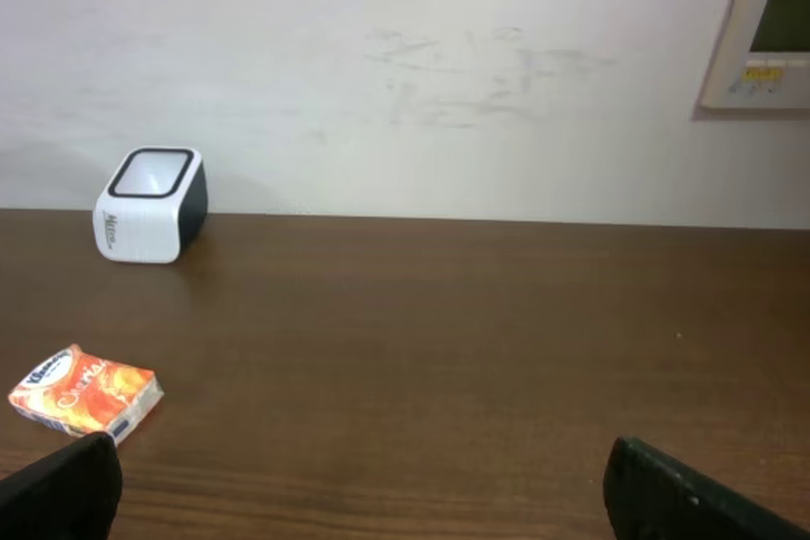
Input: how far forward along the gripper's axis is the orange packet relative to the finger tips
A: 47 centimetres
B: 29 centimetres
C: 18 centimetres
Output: C: 18 centimetres
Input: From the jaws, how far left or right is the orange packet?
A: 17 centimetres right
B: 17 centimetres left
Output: B: 17 centimetres left
